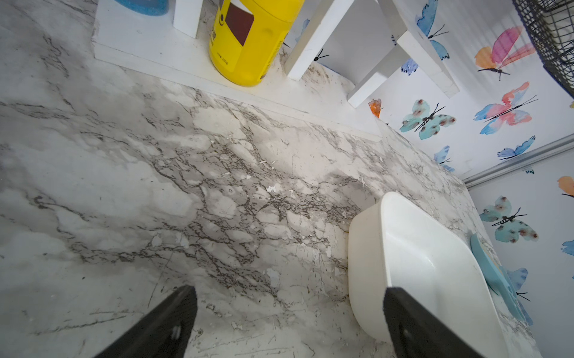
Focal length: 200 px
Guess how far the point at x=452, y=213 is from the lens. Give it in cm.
52.4
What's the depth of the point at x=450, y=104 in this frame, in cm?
51.1
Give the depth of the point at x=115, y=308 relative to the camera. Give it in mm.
130
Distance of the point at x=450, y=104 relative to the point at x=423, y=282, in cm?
43.2
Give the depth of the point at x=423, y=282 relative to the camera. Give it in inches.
12.7
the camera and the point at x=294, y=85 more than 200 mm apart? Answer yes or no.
yes
